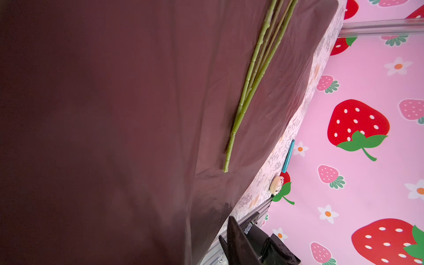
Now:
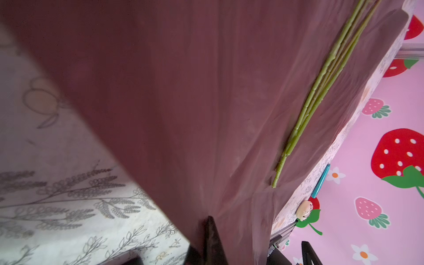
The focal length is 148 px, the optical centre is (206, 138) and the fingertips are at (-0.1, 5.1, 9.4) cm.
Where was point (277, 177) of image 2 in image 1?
[227, 160]
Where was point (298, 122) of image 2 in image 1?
[242, 97]
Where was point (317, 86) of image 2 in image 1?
[256, 58]
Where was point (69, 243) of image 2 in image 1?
out of view
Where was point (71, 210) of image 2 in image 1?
out of view
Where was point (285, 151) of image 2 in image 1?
[232, 130]
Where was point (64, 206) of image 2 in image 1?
out of view
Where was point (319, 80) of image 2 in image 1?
[257, 50]
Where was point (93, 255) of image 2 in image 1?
out of view
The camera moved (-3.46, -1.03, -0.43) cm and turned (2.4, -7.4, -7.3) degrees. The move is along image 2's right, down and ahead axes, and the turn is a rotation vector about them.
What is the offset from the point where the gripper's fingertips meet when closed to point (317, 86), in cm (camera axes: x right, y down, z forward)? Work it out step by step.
Same point in image 1: (256, 58)
Lens distortion: small
Without the rotation = (256, 58) rotated by (-2.4, 7.4, 7.3) degrees = (287, 70)
Disparity in x = 287 − 317 = -30 px
Pixels from centre = 287 − 206 = 81 px
Depth = (focal length × move right − pixels from centre × move ahead) / disparity = (148 × (-3.46) − 81 × (-0.43)) / (-30) = (-512.08 − (-34.83)) / (-30) = -477.25 / (-30) = 15.9 cm
Right of the camera ≈ 12.0 cm
Down from the camera ≈ -5.2 cm
Offset = (right, down, depth) − fingertips = (12.0, -5.2, 15.9) − (-0.1, 5.1, 9.4) = (12.1, -10.3, 6.5) cm
Between the fingers? no
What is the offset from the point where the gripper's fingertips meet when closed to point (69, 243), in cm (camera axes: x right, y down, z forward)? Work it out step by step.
Same point in image 1: out of view, so can't triangulate
Depth by eye ≈ 8.4 cm
Right of the camera ≈ -7.8 cm
Down from the camera ≈ 5.5 cm
Offset = (right, down, depth) − fingertips = (-7.8, 5.5, 8.4) − (-0.1, 5.1, 9.4) = (-7.7, 0.4, -1.0) cm
Between the fingers? no
